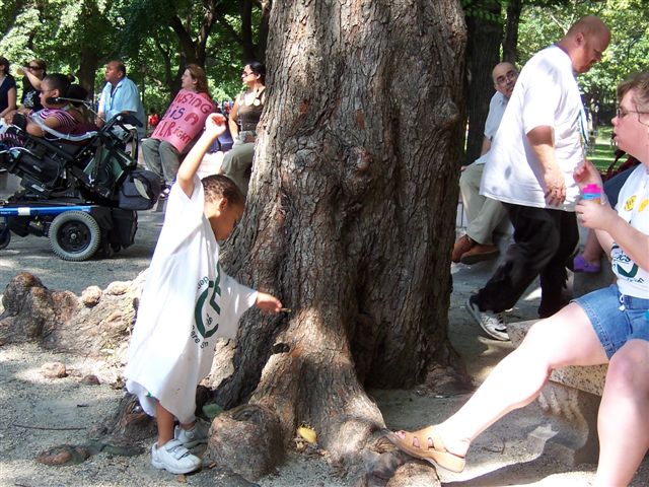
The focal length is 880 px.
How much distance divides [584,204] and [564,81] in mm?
1949

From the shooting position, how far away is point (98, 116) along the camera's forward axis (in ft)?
30.5

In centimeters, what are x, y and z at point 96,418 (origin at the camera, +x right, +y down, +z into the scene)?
(-108, 83, 420)

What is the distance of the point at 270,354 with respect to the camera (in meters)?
4.16

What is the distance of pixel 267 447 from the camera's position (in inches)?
142

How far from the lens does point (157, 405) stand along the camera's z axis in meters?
3.61

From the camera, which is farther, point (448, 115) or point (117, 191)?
point (117, 191)

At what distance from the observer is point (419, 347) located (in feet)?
15.4

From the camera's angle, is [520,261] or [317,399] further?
[520,261]

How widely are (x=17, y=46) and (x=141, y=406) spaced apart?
71.0 feet

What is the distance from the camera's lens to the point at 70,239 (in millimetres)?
8391

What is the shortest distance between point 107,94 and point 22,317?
5.49 meters

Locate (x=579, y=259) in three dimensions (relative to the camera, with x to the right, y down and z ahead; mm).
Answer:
(1631, 101, 5660)

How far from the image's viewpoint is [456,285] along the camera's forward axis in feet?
24.2

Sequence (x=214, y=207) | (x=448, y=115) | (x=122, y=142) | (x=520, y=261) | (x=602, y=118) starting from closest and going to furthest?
(x=214, y=207)
(x=448, y=115)
(x=520, y=261)
(x=122, y=142)
(x=602, y=118)

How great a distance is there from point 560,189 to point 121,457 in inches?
107

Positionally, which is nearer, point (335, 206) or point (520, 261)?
point (335, 206)

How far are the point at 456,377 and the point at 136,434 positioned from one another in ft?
5.82

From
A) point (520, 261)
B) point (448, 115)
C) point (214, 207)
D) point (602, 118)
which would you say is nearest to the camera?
point (214, 207)

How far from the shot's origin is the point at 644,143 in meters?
3.34

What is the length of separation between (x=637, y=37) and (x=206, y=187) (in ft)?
133

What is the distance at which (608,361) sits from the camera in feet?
10.8

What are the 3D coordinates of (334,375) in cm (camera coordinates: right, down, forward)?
(4, 60, 402)
